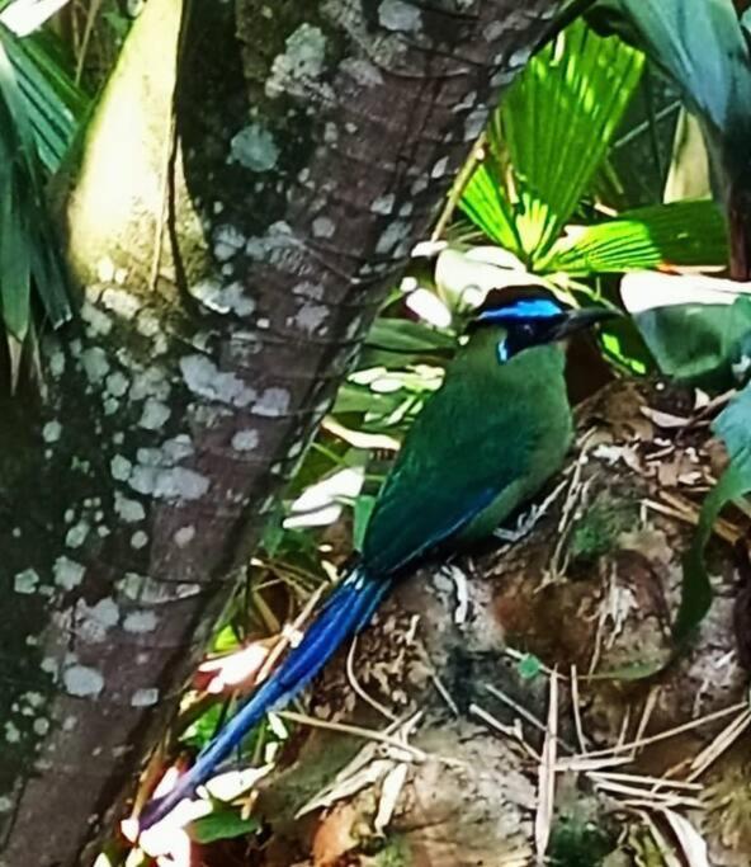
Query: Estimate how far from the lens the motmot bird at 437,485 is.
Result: 4.4 ft
